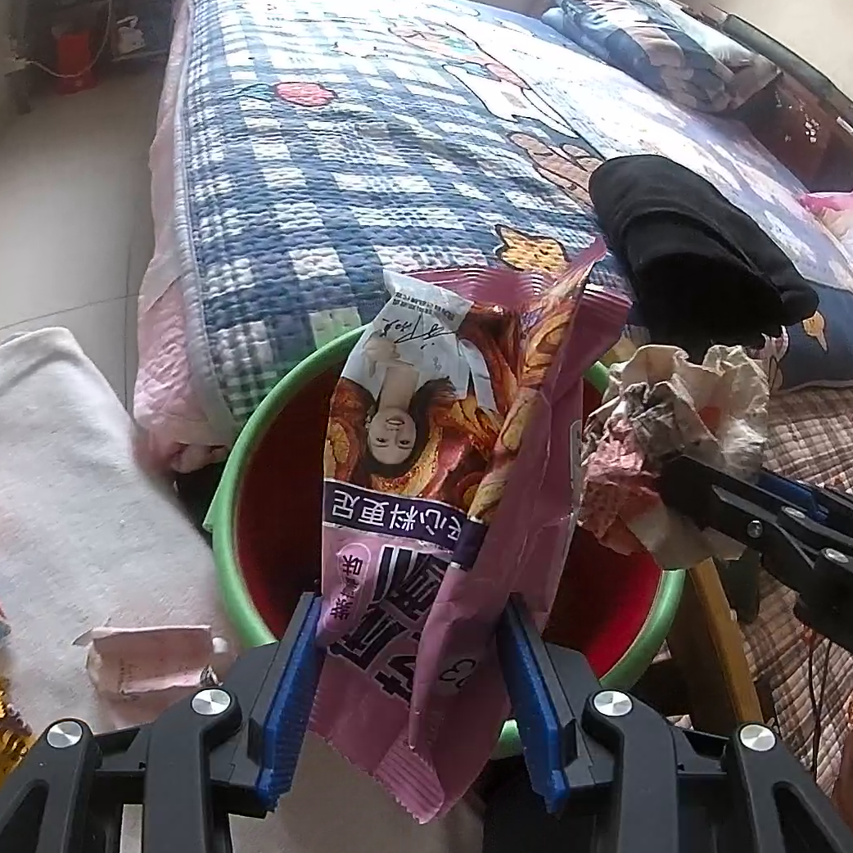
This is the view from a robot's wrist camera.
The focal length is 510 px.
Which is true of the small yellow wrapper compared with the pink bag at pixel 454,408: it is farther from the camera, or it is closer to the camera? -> farther
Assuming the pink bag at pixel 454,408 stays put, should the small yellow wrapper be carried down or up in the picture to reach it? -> up
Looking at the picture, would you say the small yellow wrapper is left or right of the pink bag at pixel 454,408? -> left
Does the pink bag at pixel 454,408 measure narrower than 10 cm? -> yes
